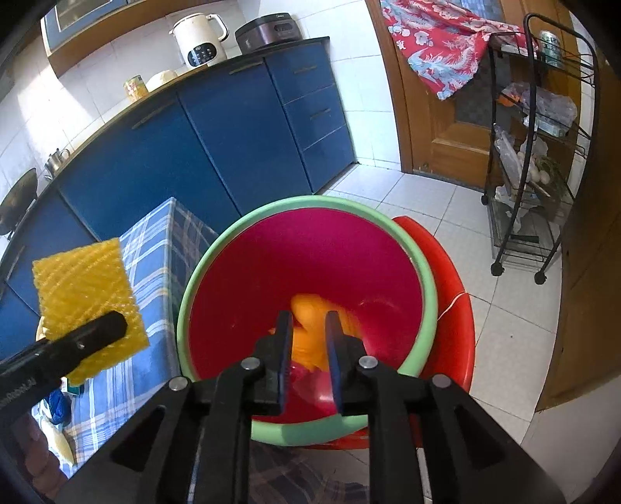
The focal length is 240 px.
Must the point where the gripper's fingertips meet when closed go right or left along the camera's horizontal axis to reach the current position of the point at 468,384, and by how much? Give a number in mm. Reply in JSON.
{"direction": "right", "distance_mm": 126}

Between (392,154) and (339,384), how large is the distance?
1.286 m

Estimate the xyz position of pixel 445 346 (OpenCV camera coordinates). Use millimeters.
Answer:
(122, 81, 177)

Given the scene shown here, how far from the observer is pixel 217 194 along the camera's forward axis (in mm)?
794

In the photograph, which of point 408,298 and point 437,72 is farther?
point 437,72

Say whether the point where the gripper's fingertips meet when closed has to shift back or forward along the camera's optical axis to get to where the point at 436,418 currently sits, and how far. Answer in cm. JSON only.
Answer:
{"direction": "back", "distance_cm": 7.8}

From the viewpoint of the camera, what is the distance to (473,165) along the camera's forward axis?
841mm

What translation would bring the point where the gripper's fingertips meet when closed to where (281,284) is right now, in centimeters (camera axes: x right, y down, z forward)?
(-4.0, 0.4, 20.7)

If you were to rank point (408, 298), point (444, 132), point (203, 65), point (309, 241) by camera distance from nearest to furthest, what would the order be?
point (408, 298), point (309, 241), point (203, 65), point (444, 132)

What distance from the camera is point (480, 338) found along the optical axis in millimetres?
535

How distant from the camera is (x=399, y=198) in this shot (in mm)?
1038

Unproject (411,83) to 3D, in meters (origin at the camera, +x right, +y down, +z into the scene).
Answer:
(0.438, -0.739, 0.750)

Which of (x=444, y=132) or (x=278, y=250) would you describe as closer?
(x=278, y=250)

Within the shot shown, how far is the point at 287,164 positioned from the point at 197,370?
93.9 centimetres

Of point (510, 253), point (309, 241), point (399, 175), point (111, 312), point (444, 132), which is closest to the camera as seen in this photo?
point (111, 312)

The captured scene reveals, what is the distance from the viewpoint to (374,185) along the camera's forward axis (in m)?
1.154

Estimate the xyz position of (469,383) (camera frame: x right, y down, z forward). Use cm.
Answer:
(12.7, 10.1, 13.8)

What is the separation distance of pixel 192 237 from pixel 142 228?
0.343 ft

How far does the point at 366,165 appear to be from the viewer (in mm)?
1296

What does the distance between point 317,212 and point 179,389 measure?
239mm

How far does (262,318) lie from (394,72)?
107.2 centimetres

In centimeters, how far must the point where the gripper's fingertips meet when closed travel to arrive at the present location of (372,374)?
6.2

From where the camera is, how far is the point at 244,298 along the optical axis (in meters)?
0.301

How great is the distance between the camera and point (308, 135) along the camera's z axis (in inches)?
39.24

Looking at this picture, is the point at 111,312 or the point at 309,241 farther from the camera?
the point at 309,241

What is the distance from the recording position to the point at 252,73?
67.3 centimetres

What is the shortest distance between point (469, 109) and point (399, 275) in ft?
3.081
